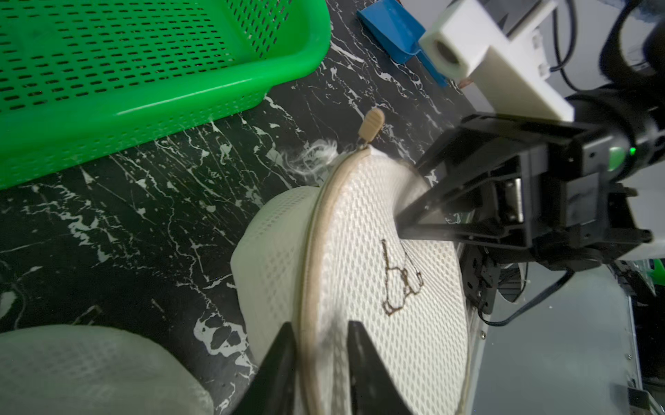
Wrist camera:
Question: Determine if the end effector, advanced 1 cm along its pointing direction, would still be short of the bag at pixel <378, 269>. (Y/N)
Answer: Y.

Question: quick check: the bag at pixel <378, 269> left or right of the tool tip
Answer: Right.

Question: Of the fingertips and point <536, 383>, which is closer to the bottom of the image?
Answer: Point <536, 383>.

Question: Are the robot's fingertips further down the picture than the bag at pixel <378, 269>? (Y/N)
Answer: Y.

